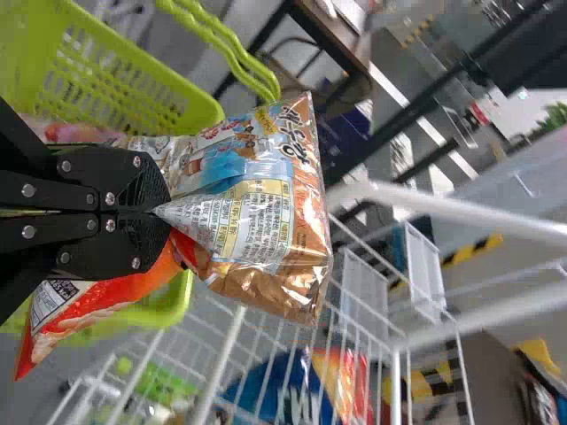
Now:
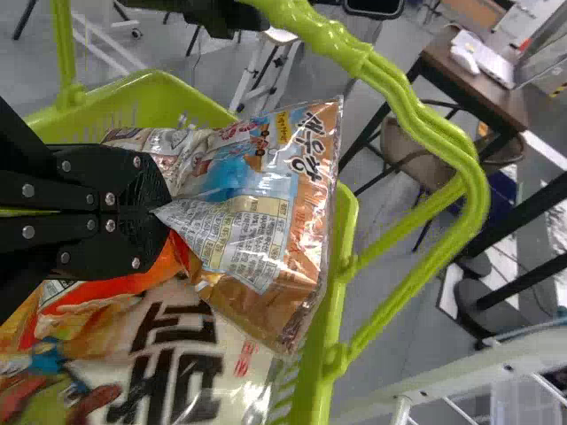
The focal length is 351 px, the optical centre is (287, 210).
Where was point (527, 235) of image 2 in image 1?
[376, 166]
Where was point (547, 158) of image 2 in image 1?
[392, 97]
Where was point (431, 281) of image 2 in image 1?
hidden
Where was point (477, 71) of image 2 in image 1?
[334, 15]
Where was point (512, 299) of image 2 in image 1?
[361, 217]
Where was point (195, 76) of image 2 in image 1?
out of view
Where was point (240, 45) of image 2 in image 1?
out of view
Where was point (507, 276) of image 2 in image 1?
[358, 199]
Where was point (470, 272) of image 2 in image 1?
hidden
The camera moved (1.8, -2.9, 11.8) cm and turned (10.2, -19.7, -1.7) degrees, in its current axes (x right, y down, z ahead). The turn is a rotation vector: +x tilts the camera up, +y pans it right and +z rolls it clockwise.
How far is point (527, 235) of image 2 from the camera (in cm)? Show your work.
Match in image 1: (376, 166)
Lens distortion: small
With the camera's turn undone = (376, 166) rotated by (-10.2, 19.7, 1.7) degrees = (523, 232)
Disparity in x = 523 - 527 = -4 px, too small to triangulate
Estimated depth ~ 269.8 cm
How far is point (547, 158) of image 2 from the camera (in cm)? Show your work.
Match in image 1: (392, 97)
Lens distortion: small
With the camera's turn undone = (392, 97) rotated by (-10.2, 19.7, 1.7) degrees = (540, 155)
Disparity in x = 540 - 547 = -7 px, too small to triangulate
Estimated depth ~ 393.0 cm
